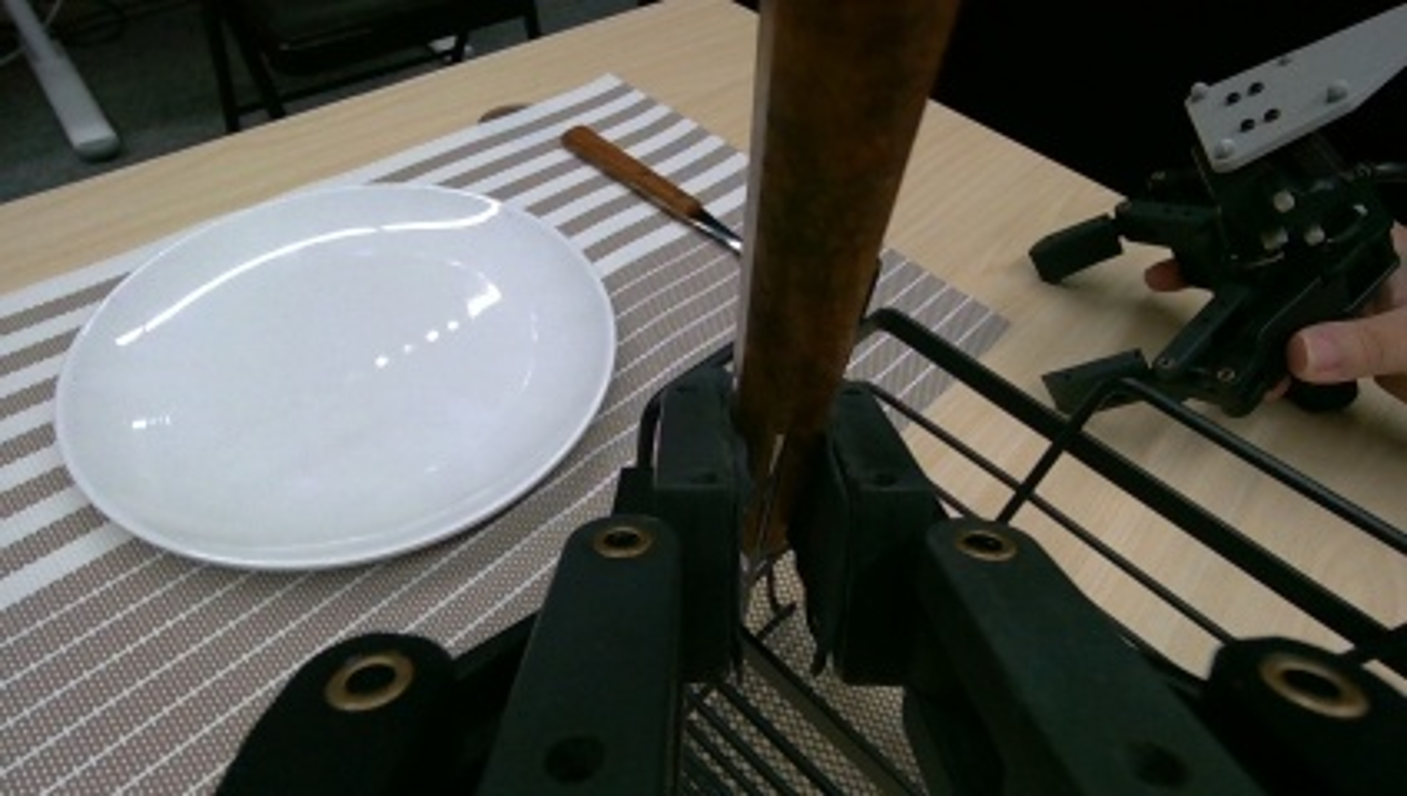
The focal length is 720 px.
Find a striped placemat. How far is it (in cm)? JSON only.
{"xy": [150, 664], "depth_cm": 21.5}
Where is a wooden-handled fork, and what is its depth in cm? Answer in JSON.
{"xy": [655, 187], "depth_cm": 38.1}
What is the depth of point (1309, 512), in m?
0.30
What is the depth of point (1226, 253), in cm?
29.3
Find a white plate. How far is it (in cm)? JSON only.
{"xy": [323, 356], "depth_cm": 29.1}
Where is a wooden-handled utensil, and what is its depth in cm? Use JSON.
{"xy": [831, 200], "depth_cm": 5.9}
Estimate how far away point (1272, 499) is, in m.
0.30
